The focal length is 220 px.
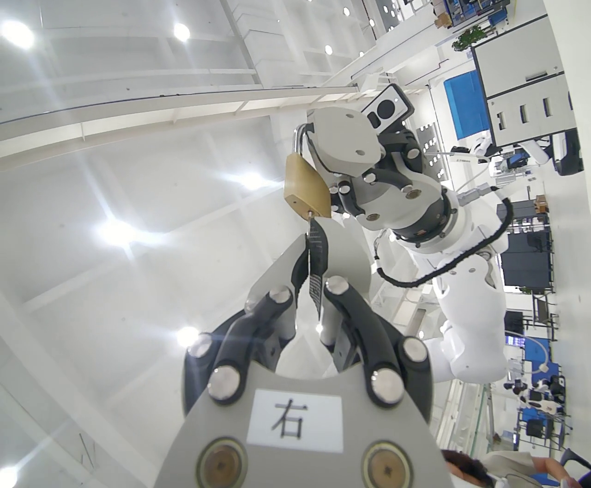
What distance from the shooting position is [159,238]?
230.8 centimetres

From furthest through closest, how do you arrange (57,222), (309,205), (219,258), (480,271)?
1. (219,258)
2. (57,222)
3. (480,271)
4. (309,205)

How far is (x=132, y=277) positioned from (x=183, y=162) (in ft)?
4.532

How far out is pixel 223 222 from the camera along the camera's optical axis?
2823 millimetres

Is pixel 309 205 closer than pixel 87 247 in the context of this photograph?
Yes

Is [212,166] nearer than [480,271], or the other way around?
[480,271]

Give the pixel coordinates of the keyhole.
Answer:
(309, 213)

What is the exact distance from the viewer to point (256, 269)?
10.023ft

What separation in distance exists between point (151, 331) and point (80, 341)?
601 millimetres

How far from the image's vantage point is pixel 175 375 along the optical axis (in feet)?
7.628

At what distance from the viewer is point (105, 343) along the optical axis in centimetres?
198.3

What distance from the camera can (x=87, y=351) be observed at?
1.889 m

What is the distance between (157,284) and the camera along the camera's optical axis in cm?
230.2

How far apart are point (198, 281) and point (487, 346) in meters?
2.690

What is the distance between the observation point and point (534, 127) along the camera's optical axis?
1.458 m

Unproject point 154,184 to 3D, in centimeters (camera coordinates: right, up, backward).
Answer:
(-156.9, 52.7, -235.6)

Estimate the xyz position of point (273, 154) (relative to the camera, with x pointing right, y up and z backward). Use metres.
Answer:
(-0.384, 1.198, -3.405)

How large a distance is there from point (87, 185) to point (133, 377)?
6.349 ft
